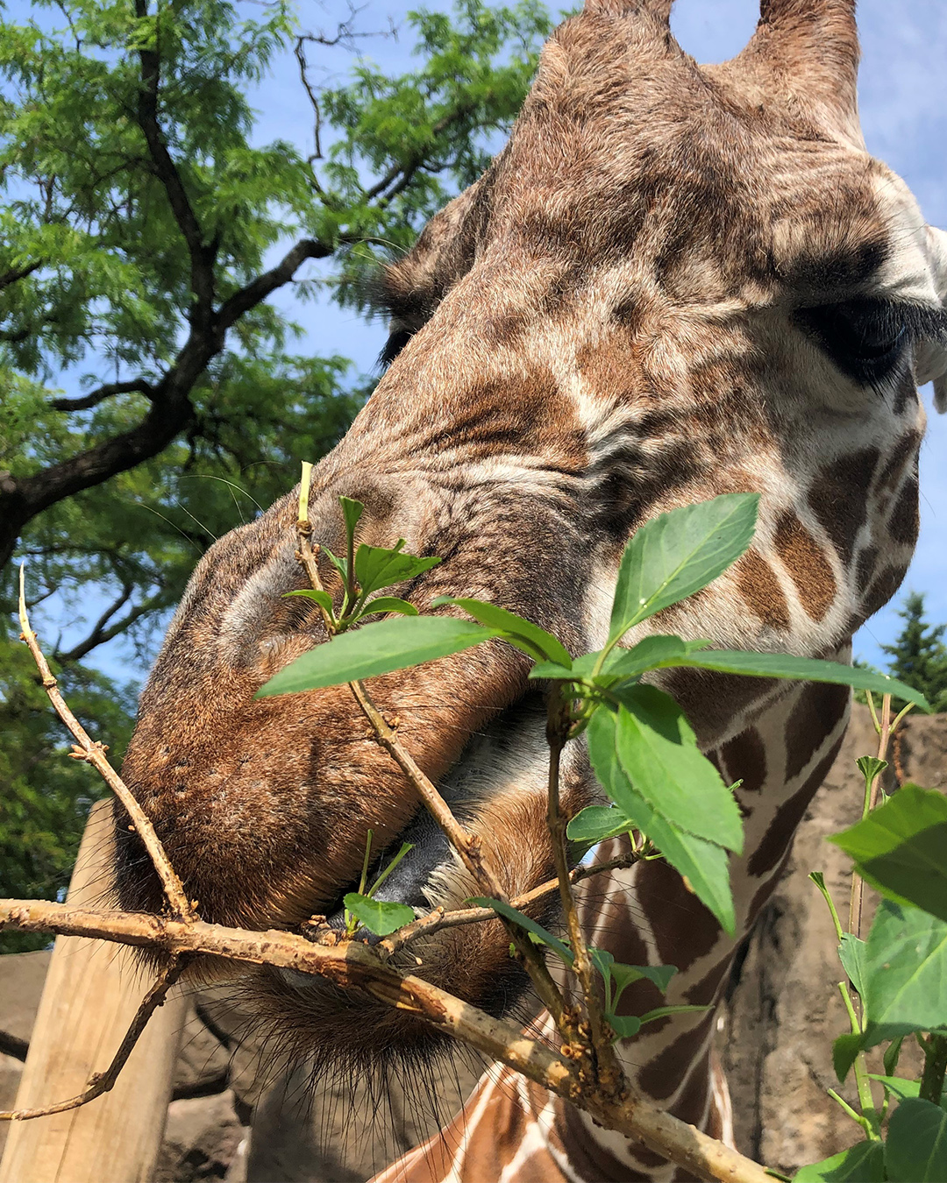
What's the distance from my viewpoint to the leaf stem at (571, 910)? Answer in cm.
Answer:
44.0 cm.
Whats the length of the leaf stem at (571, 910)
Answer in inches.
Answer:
5.0 in.
